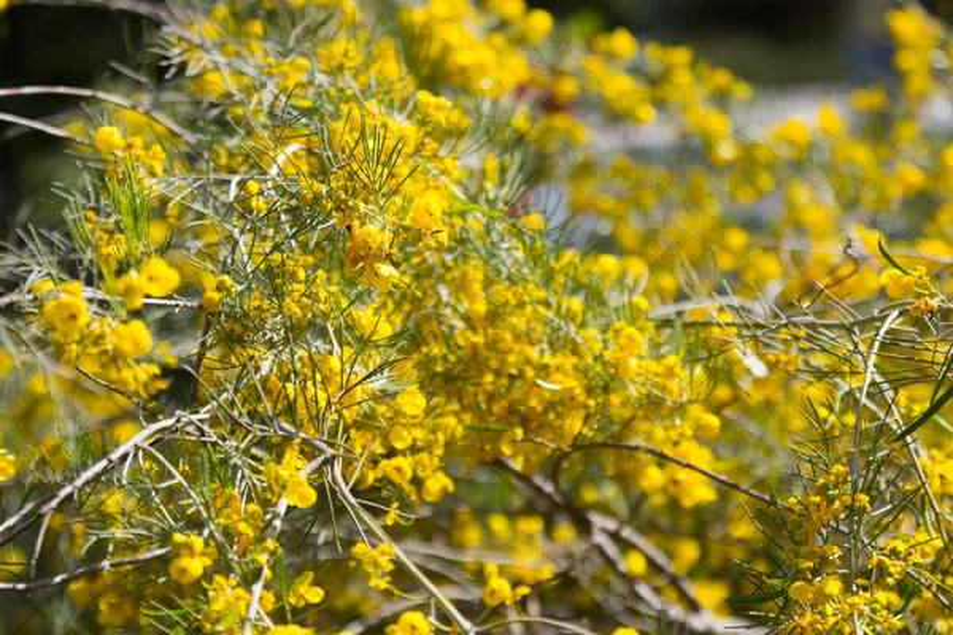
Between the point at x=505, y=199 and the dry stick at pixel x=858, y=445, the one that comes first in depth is the dry stick at pixel x=858, y=445.
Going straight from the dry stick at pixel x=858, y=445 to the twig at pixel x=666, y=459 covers 0.163 m.
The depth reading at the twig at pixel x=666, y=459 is 1.081 m.
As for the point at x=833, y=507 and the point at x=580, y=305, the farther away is the point at x=580, y=305.
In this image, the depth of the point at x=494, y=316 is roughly 1.111 m.
